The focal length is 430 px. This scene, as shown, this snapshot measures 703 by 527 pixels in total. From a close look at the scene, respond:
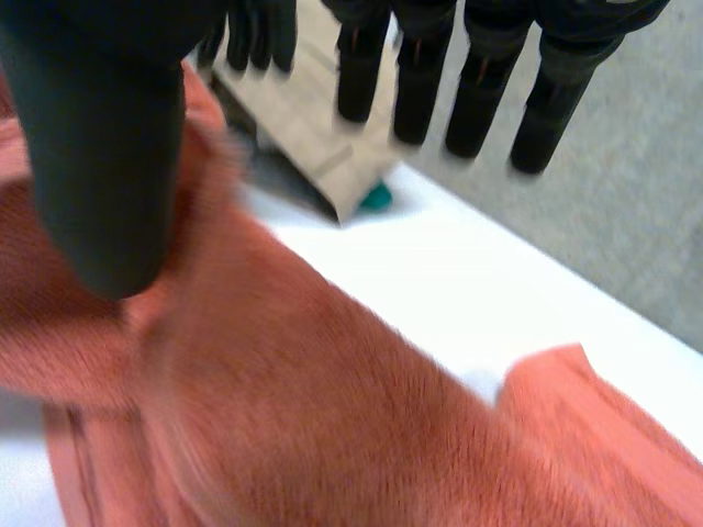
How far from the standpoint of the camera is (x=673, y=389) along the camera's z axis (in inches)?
16.07

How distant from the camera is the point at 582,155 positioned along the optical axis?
573mm

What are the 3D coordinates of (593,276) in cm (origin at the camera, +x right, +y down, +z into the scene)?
(32.4, 2.1, 56.7)

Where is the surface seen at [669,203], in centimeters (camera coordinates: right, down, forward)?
(37.9, -6.6, 50.5)

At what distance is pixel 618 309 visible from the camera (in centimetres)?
52.4

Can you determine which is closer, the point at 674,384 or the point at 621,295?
the point at 674,384

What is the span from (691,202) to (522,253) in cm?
19.0

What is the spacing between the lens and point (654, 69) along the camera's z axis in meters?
0.512

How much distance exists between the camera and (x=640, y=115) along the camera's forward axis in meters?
0.523

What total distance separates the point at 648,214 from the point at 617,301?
4.43 inches

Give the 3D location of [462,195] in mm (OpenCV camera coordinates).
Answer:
(187, -104, 703)

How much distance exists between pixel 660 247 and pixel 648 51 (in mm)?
237

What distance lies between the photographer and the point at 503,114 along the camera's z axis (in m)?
0.653

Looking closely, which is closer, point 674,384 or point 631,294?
point 674,384

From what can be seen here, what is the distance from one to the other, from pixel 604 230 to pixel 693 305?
12.9 centimetres

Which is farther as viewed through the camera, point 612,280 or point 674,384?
point 612,280

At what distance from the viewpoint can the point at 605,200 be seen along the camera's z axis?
0.554m

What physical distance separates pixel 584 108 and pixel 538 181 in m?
0.109

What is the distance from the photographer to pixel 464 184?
0.706 metres

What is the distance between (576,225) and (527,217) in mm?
68

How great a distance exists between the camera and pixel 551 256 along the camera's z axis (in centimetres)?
60.1
